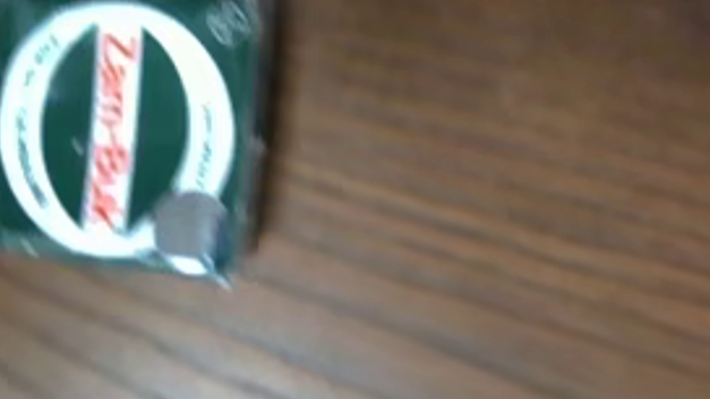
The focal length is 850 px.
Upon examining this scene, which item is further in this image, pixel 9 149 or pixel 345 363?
pixel 345 363

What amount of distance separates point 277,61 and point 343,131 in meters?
0.023

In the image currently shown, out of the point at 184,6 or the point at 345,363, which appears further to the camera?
the point at 345,363

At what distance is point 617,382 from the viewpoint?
206 mm

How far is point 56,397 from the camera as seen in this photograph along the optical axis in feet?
0.708

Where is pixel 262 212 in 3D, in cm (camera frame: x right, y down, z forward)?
(-2.3, 0.3, 20.8)

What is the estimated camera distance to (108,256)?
0.608 ft

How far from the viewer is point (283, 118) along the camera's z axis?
20.6 centimetres

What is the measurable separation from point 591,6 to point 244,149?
81 mm

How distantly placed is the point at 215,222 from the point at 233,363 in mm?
46

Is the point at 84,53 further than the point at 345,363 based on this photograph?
No

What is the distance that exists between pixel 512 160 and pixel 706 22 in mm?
46

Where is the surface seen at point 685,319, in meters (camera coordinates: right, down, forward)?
(0.071, 0.027, 0.204)

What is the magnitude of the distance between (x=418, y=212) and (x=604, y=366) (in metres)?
0.054

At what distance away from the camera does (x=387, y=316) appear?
20.8cm

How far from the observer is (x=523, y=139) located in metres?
0.204

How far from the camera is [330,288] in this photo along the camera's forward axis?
0.684ft

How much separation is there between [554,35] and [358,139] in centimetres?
4.7

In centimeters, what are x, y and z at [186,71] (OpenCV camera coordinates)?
(-3.6, -2.8, 18.2)

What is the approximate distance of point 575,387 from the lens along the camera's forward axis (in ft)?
0.679

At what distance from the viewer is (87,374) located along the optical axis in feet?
0.704
